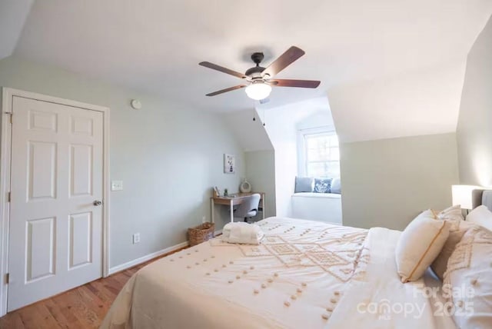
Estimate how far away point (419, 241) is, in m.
1.151
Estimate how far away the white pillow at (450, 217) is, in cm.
141.8
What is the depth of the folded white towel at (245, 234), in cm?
181.4
